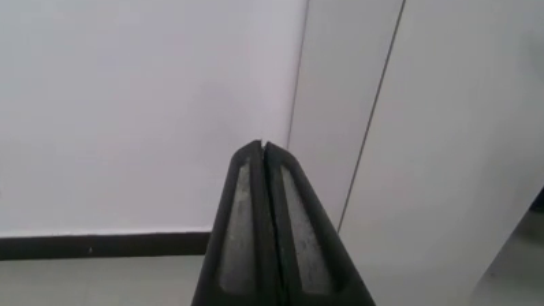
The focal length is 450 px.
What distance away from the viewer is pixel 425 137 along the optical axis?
0.432m

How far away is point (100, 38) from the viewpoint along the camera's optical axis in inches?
21.77

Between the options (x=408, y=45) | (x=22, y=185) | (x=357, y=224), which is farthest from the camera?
(x=22, y=185)

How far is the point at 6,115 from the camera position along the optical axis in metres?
0.584

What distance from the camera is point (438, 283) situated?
610 millimetres

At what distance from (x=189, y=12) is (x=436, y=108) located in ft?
1.047

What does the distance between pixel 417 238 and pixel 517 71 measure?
0.216 meters

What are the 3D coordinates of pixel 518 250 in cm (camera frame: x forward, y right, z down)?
(74.9, 39.6, 15.9)

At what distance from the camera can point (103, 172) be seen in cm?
66.9

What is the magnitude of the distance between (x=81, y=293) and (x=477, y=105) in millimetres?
653

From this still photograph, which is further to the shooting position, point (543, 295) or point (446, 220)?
point (543, 295)

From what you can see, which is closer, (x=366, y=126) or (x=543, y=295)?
(x=366, y=126)

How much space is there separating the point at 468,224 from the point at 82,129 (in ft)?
1.699

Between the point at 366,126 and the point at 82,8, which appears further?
the point at 82,8

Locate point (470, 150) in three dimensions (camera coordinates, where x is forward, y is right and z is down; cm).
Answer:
(45.6, 19.3, -0.1)

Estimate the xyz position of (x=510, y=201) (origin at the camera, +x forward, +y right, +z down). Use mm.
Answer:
(514, 261, 54)

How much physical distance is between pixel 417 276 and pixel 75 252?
0.551m

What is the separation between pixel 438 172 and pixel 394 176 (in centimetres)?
4.7

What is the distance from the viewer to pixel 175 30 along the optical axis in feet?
1.858

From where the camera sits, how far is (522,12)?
14.68 inches

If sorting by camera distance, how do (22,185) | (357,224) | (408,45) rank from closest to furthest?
(408,45), (357,224), (22,185)

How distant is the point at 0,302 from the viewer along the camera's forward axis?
0.684 metres

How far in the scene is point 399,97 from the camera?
39.6 cm
